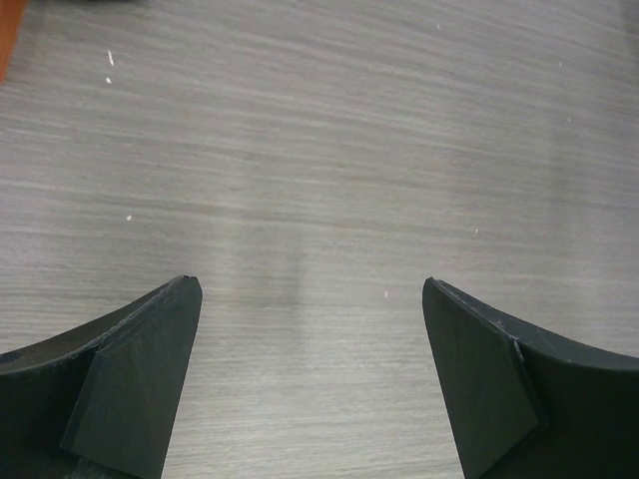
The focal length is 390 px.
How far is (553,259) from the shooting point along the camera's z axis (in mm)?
382

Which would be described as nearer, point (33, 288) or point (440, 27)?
point (33, 288)

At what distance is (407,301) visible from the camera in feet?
1.074

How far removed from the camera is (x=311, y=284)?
304mm

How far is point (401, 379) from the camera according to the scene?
1.038 ft

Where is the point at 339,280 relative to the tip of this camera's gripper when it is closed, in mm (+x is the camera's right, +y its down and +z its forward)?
(19, 13, 163)

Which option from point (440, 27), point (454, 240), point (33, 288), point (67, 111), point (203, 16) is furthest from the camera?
point (440, 27)

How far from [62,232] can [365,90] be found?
26.1 cm

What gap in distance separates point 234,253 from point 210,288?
0.100ft

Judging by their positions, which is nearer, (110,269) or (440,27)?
(110,269)

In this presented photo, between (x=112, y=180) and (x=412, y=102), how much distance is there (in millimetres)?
259

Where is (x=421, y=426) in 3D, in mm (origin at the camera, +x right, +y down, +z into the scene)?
(82, 150, 316)

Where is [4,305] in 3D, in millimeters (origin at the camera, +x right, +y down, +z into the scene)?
(-198, 40, 243)

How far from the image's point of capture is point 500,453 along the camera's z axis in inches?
3.53

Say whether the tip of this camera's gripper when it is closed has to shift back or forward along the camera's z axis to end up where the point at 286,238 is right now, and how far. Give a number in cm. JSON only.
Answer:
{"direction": "forward", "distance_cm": 15.4}

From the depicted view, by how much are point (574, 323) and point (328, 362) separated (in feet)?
0.836

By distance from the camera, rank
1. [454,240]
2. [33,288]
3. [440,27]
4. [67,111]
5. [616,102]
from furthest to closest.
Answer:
[616,102]
[440,27]
[454,240]
[67,111]
[33,288]

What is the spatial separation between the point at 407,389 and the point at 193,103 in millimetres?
281

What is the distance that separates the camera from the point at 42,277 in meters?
0.251

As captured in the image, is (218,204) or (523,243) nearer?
(218,204)

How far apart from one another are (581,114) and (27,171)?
1.687 ft

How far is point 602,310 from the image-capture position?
39.2 centimetres

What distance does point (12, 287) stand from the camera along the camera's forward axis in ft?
0.805

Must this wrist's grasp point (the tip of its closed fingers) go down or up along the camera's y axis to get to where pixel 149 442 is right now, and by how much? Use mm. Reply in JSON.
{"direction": "down", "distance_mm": 36}

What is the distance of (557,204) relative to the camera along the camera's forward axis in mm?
393

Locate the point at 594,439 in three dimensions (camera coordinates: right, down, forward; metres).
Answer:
(0.044, 0.032, 0.062)

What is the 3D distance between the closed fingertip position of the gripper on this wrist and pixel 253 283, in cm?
15.0
